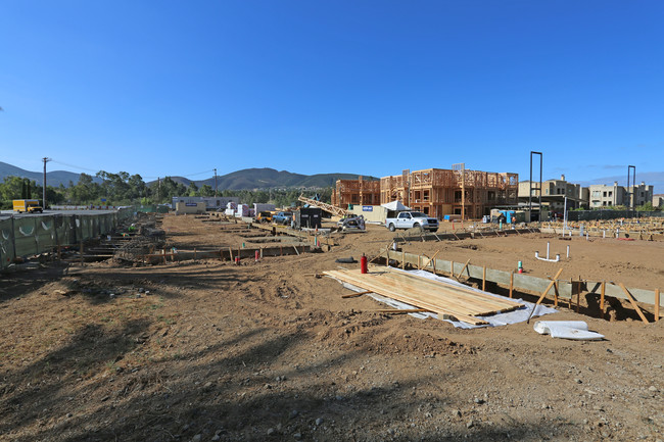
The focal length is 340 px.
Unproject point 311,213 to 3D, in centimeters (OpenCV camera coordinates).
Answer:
(-201, -69, 3253)

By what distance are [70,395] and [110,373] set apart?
1.97 ft

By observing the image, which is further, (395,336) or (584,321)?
(584,321)

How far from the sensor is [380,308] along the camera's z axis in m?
8.86

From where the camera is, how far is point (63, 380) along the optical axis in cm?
501

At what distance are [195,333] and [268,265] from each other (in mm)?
8657

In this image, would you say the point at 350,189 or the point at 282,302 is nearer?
the point at 282,302

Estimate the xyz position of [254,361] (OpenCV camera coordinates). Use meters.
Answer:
(-1.24, 2.27, 5.46)

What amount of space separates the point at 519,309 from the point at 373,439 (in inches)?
256

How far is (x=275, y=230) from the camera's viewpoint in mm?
32219

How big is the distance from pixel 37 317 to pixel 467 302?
33.7ft

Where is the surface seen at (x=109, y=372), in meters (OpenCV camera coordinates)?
(-3.41, 2.32, 5.21)

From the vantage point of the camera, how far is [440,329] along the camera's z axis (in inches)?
277

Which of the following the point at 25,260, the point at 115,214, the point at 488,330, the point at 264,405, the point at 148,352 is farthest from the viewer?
the point at 115,214

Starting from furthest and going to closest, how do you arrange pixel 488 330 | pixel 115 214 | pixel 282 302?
pixel 115 214 → pixel 282 302 → pixel 488 330

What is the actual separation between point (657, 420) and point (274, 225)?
33.5m

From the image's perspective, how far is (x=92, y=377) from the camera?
16.7ft

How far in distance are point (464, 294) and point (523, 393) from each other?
5370 mm

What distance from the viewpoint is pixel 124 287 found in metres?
10.8

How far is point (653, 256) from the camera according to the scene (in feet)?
61.2

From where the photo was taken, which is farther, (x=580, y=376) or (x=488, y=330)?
(x=488, y=330)

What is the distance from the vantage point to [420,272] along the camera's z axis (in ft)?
42.1

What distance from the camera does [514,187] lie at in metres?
56.3
